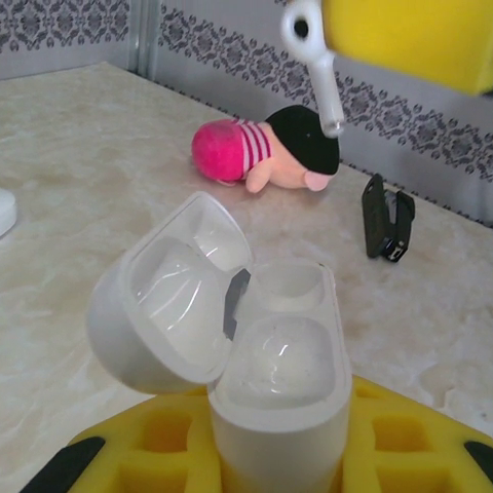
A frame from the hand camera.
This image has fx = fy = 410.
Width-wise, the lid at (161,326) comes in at 2.3 centimetres.
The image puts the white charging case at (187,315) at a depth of 6.5 centimetres.
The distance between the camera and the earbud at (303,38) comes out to 8.6 centimetres.
